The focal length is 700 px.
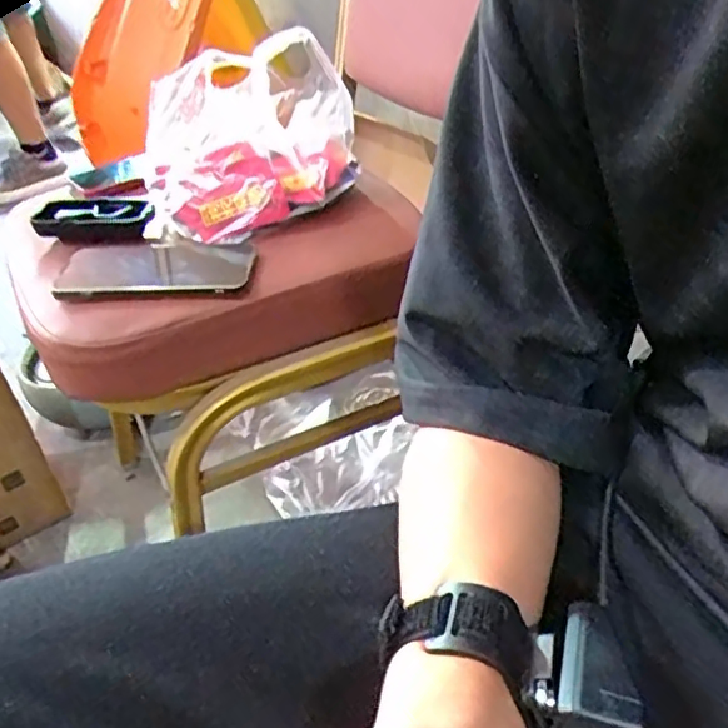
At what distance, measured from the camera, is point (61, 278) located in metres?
0.59

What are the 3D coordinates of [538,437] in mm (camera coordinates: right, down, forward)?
(93, 39, 374)

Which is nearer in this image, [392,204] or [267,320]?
[267,320]

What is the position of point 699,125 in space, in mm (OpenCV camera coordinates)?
(117, -83, 244)

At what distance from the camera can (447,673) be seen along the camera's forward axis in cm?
26.0

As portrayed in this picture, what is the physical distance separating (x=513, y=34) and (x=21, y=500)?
994 millimetres

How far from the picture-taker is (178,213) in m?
0.69

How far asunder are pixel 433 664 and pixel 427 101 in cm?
67.1

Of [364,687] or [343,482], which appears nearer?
[364,687]

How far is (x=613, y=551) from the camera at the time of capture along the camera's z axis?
364mm

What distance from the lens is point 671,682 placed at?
0.32 m

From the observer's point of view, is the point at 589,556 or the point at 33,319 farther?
the point at 33,319

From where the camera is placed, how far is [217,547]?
36.4 centimetres

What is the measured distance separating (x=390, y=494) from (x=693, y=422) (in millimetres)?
704

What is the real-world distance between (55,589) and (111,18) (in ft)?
4.11

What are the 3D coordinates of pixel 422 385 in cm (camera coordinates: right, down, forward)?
(3.4, 1.3, 41.2)

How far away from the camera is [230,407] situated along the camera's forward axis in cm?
60.3

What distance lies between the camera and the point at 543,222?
31.0cm

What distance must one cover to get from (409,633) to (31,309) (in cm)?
45.4

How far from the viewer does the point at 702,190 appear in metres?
0.26

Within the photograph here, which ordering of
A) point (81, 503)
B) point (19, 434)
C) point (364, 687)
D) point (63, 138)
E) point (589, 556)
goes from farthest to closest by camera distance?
point (63, 138) → point (81, 503) → point (19, 434) → point (589, 556) → point (364, 687)

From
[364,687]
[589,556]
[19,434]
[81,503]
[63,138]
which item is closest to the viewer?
[364,687]

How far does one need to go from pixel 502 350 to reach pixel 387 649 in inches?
6.30
